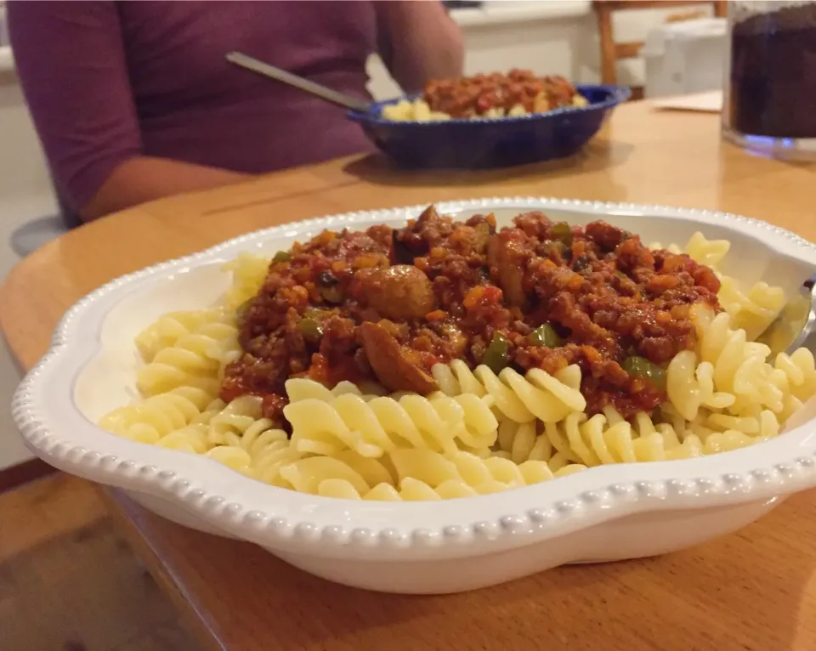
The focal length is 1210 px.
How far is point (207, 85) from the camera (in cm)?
119.3
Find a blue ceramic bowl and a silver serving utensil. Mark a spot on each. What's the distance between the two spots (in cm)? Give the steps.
Blue ceramic bowl: pixel (491, 134), depth: about 96.3 cm
Silver serving utensil: pixel (297, 82), depth: about 99.8 cm
Gap in the image plane: about 16.5 cm
Depth gap = 99.8 - 96.3 = 3.5 cm
Total distance = sqrt(gap in the image plane^2 + depth gap^2) = sqrt(16.5^2 + 3.5^2) = 16.9 cm
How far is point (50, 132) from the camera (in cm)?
114.6
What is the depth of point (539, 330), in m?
0.63
